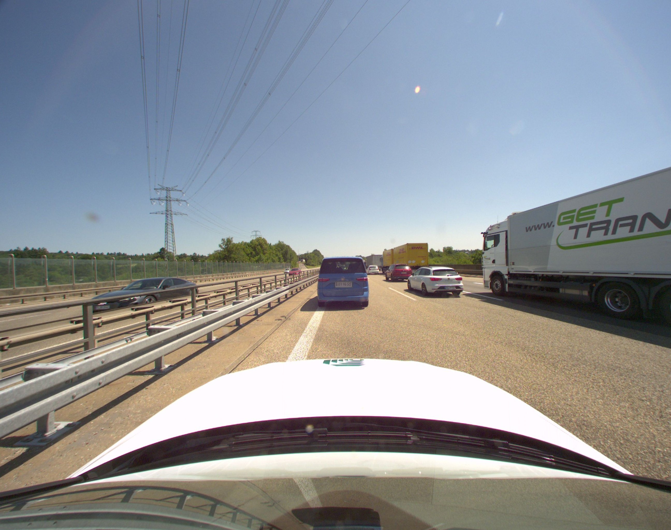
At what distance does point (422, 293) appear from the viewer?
41.9ft

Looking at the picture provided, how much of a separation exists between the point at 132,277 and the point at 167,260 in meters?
6.16

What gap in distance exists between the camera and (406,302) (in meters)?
10.0

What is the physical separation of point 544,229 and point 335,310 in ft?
26.4

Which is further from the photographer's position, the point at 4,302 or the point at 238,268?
the point at 238,268

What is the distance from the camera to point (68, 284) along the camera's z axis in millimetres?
22246

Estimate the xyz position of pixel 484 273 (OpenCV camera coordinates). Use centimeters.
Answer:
(752, 49, 1304)

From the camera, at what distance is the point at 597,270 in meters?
7.26

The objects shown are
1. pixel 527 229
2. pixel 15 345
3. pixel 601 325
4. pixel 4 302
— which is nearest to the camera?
pixel 15 345

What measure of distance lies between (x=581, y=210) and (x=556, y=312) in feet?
10.6

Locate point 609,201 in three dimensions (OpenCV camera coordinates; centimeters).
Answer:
(746, -170, 695)

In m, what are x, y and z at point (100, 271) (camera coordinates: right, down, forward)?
(-23.92, 0.78, 25.03)

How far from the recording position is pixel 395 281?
2196cm

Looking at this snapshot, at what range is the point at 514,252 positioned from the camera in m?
10.7

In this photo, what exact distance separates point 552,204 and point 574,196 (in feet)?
2.66

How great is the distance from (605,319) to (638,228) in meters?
2.39

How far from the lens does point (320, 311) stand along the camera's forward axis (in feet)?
28.0

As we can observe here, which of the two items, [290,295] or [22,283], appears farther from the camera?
[22,283]

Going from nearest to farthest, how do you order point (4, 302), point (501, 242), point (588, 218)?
point (588, 218), point (501, 242), point (4, 302)

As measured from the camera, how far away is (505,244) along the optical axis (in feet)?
42.3

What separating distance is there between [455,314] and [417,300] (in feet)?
10.7

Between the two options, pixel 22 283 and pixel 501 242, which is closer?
pixel 501 242

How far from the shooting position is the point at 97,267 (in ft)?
81.1
